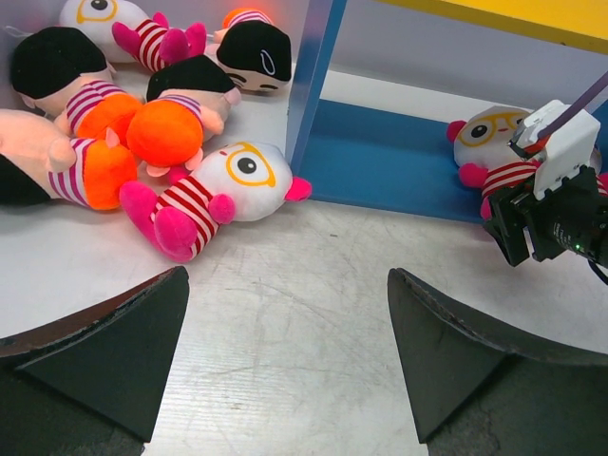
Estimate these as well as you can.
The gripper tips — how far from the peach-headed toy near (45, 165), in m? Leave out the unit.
0.344
